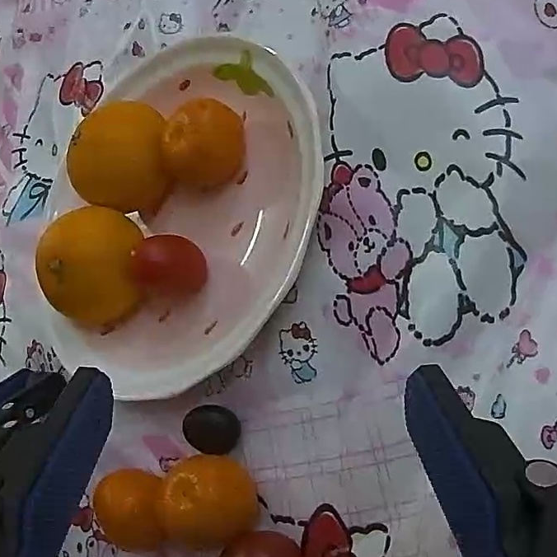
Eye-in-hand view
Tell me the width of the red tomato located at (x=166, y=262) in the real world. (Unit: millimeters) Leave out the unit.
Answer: 35
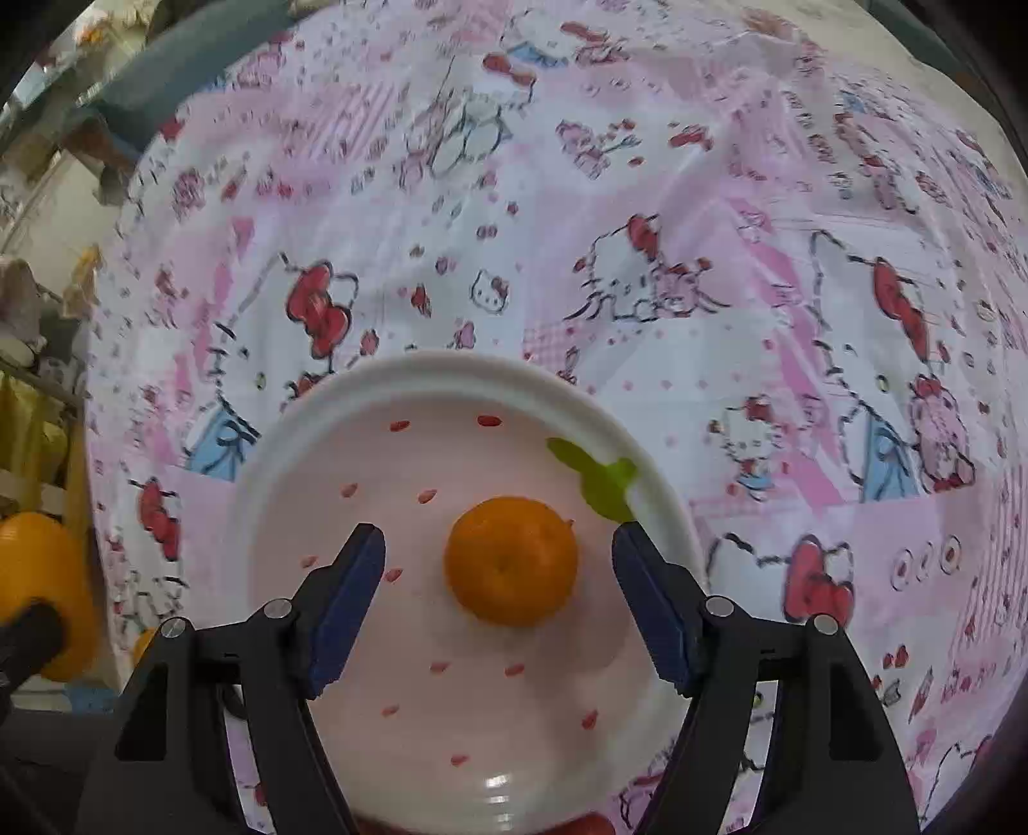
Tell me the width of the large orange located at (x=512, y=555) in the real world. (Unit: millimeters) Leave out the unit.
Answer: 43
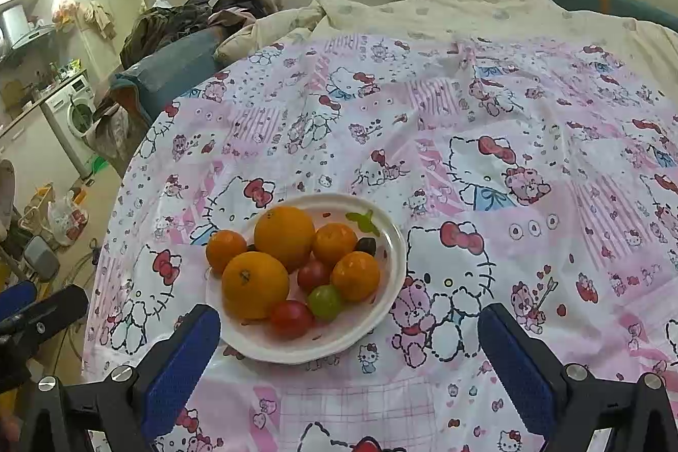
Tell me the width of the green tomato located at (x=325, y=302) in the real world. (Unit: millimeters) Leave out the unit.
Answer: 28
